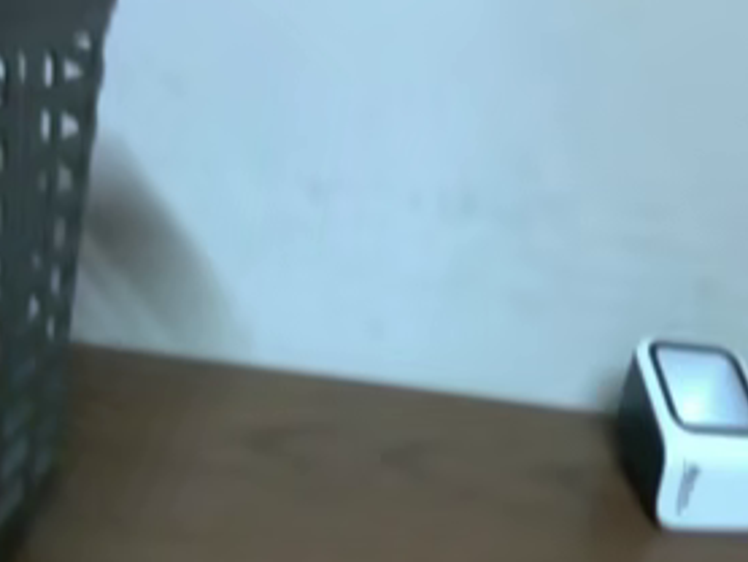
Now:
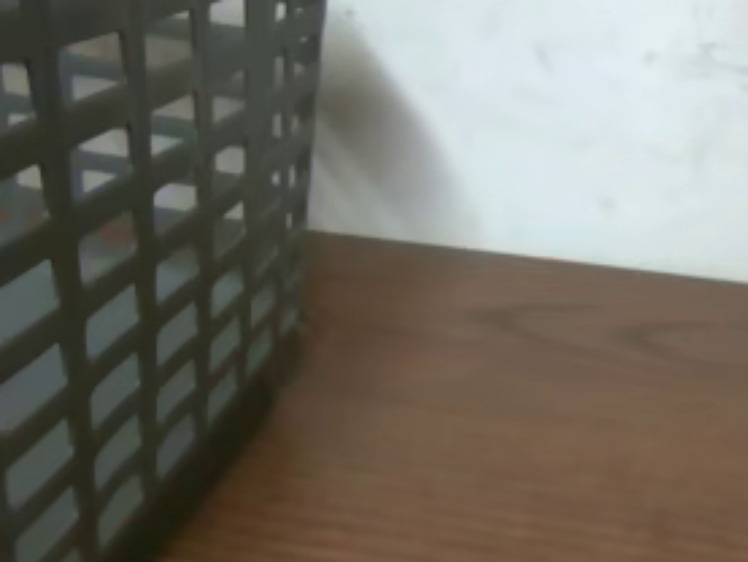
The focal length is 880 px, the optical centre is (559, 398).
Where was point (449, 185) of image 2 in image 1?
[218, 303]
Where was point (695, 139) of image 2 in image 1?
[456, 272]
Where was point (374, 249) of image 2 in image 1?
[137, 363]
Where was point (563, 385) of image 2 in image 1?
[323, 510]
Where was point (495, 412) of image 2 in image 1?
[254, 541]
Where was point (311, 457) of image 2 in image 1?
out of view
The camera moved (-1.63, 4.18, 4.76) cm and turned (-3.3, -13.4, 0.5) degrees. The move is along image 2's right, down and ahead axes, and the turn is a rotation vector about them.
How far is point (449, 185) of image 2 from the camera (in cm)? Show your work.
In image 1: (218, 303)
Lens distortion: small
Corrected for the turn = (218, 303) rotated by (3.3, 13.4, -0.5) degrees = (436, 260)
Shift in y = 260 - 185 = 75 px
Pixels from centre = 260 - 398 = -138 px
Depth = (focal length · move down - pixels from centre · move ahead) / shift = (880 · 4.18 - (-138) · 4.76) / 75 = (3678.4 - (-656.88)) / 75 = 4335.28 / 75 = 57.8 cm
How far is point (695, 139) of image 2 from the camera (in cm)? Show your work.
In image 1: (456, 272)
Lens distortion: small
Corrected for the turn = (456, 272) rotated by (3.3, 13.4, -0.5) degrees = (661, 220)
Shift in y = 220 - 139 = 81 px
Pixels from centre = 220 - 398 = -178 px
Depth = (focal length · move down - pixels from centre · move ahead) / shift = (880 · 4.18 - (-178) · 4.76) / 81 = (3678.4 - (-847.28)) / 81 = 4525.68 / 81 = 55.9 cm
